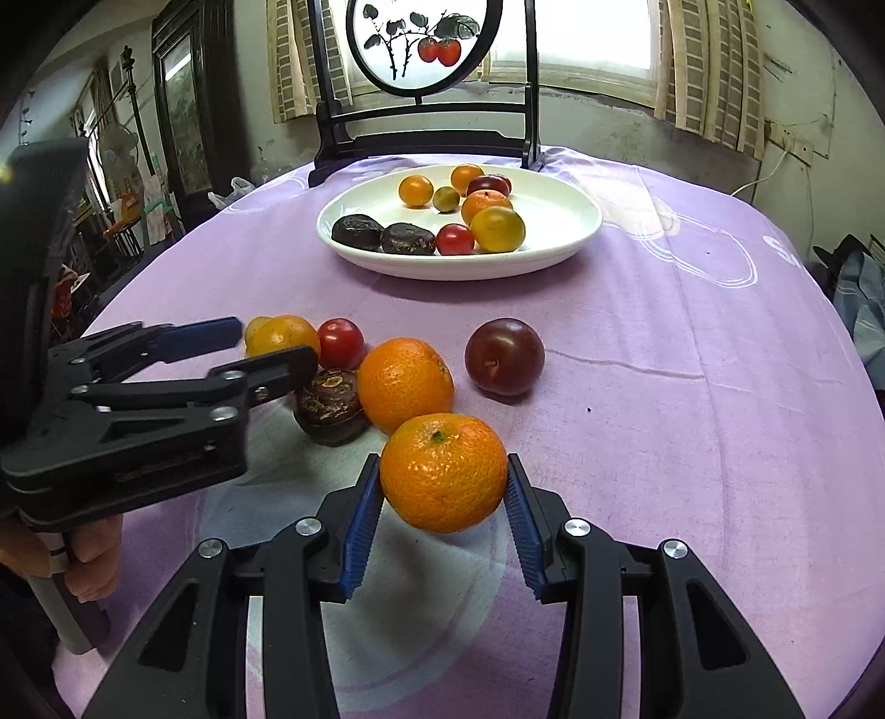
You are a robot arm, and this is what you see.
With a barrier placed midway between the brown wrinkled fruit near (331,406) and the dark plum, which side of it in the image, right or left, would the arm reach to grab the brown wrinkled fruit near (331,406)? Left
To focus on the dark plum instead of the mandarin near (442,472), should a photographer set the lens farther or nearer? Farther
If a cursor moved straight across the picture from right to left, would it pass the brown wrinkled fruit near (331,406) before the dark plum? No
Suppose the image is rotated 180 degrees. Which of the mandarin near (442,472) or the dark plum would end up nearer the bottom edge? The dark plum
